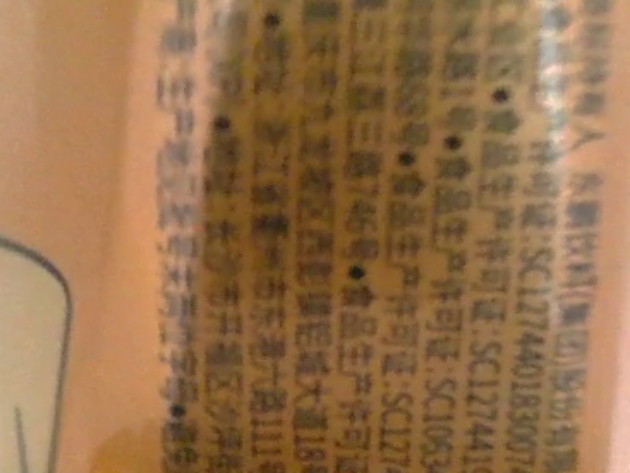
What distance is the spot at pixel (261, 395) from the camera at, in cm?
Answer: Approximately 5.6cm.
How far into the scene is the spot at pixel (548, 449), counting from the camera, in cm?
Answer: Approximately 5.8cm.
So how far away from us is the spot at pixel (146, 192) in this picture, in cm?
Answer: Approximately 5.5cm.
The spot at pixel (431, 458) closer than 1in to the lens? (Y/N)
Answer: N.
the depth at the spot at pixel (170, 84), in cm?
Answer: Approximately 5.5cm.
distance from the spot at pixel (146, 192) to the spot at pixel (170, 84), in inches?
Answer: Approximately 0.3in.
